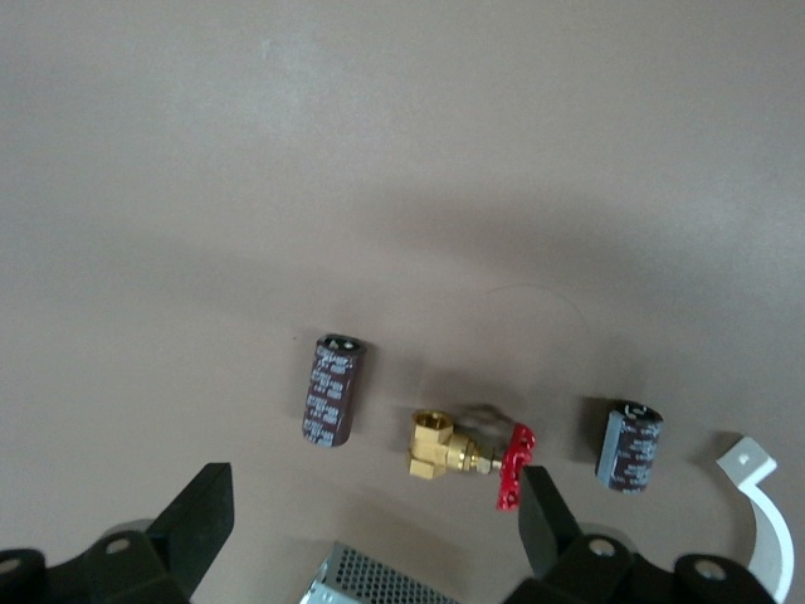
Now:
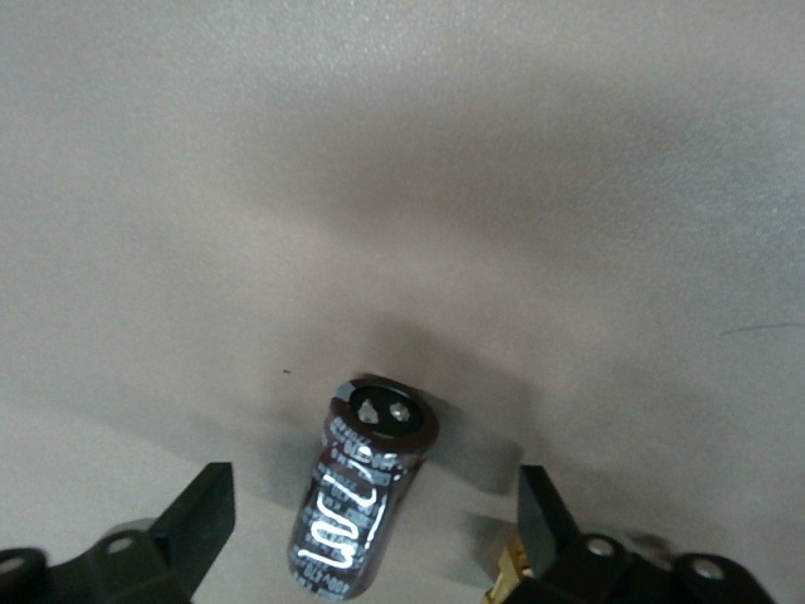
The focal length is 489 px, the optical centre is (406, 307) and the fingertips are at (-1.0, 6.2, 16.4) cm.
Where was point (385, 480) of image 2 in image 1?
[343, 370]
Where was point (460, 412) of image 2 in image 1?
[379, 346]
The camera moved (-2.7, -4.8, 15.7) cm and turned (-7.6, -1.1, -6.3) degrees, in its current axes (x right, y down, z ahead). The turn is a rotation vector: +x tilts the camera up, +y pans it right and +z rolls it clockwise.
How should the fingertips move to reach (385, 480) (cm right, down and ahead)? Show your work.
In image 1: (343, 370)
Lens distortion: small
Without the rotation = (343, 370) rotated by (7.6, 1.1, 6.3) degrees = (350, 298)
Shift in y = 298 - 480 = -182 px
Pixels from centre = 298 - 307 = -9 px
Depth = (focal length * move down - pixels from centre * move ahead) / shift = (489 * (-4.8) - (-9) * 15.7) / (-182) = (-2347.2 - (-141.3)) / (-182) = -2205.9 / (-182) = 12.1 cm
Right of the camera = (x - centre x) * depth / focal length = (385 - 406) * 12.1 / 489 = -0.5 cm
Down from the camera = (y - centre y) * depth / focal length = (480 - 307) * 12.1 / 489 = 4.3 cm
Offset = (right, down, depth) - fingertips = (-0.5, 4.3, 12.1) - (-1.0, 6.2, 16.4) = (0.5, -1.9, -4.3) cm
Would the fingertips close on that exact spot? no
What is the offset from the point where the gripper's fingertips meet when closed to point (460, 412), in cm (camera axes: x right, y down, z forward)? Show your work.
In image 1: (379, 346)
Lens distortion: small
Without the rotation = (379, 346) rotated by (7.6, 1.1, 6.3) degrees = (388, 278)
Shift in y = 278 - 412 = -134 px
Pixels from centre = 278 - 307 = -29 px
Depth = (focal length * move down - pixels from centre * move ahead) / shift = (489 * (-4.8) - (-29) * 15.7) / (-134) = (-2347.2 - (-455.3)) / (-134) = -1891.9 / (-134) = 14.1 cm
Right of the camera = (x - centre x) * depth / focal length = (460 - 406) * 14.1 / 489 = 1.6 cm
Down from the camera = (y - centre y) * depth / focal length = (412 - 307) * 14.1 / 489 = 3.0 cm
Offset = (right, down, depth) - fingertips = (1.6, 3.0, 14.1) - (-1.0, 6.2, 16.4) = (2.6, -3.2, -2.3) cm
Would the fingertips close on that exact spot? no
